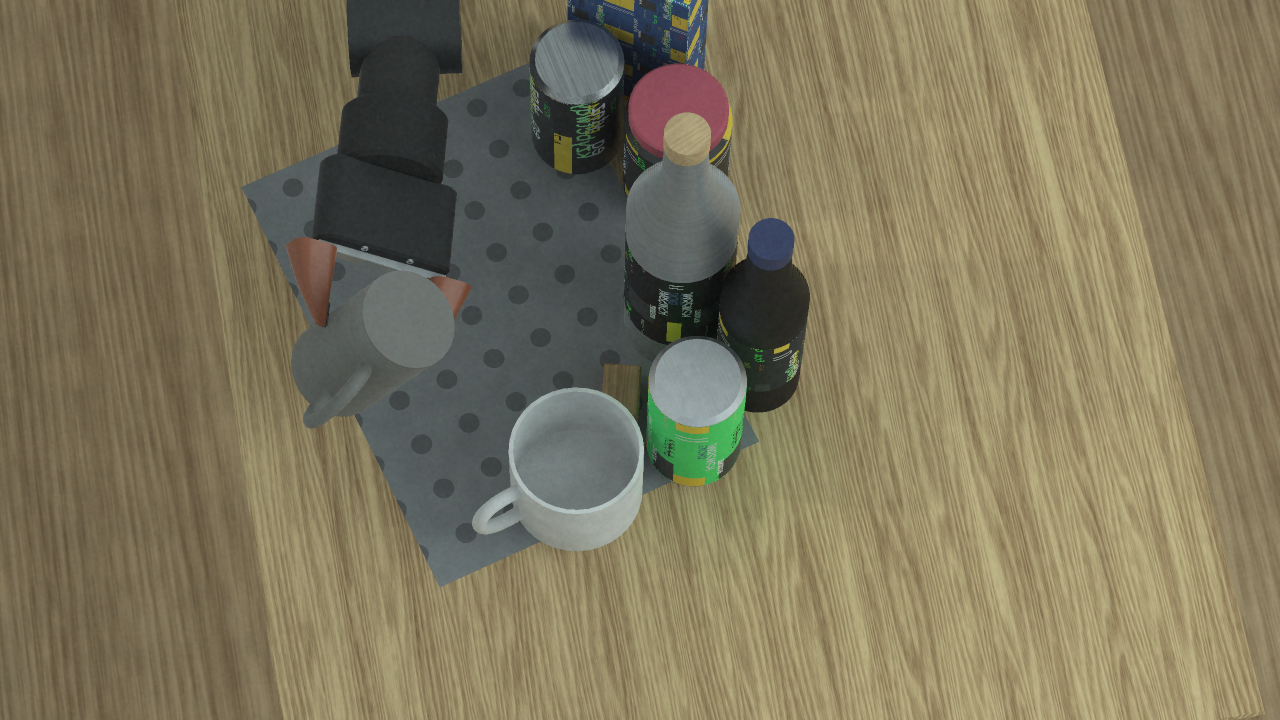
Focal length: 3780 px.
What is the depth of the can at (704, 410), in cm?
255.9
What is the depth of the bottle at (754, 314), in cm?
253.4
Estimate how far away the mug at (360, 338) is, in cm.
252.0
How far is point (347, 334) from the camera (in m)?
2.495
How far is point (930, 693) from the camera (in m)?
2.580
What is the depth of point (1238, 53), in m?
3.717
